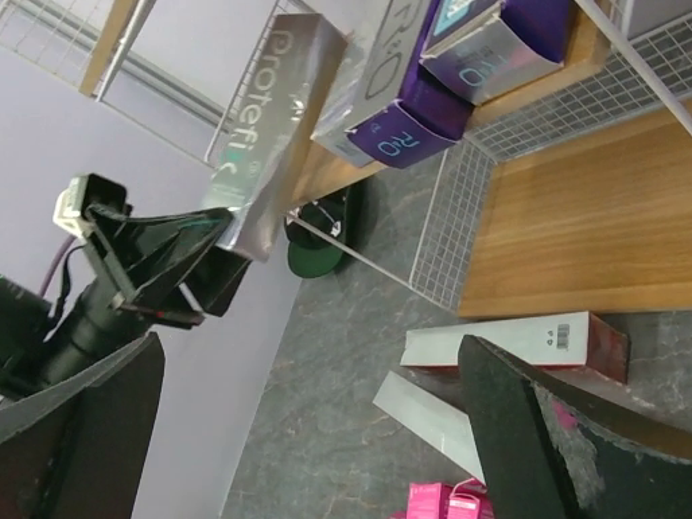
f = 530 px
Which object has the greater depth, point [58, 123] or point [673, 506]? Tell me briefly. Point [58, 123], I'd say.
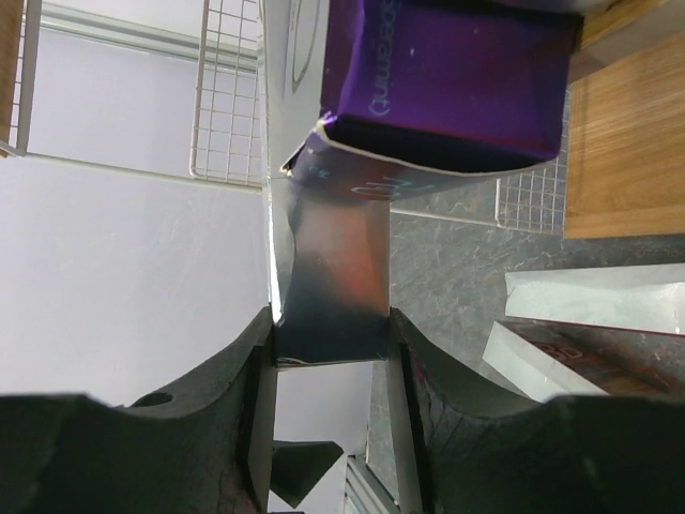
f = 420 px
Which object has the greater depth, point [406, 34] or point [476, 328]? Tell me briefly. Point [476, 328], I'd say.
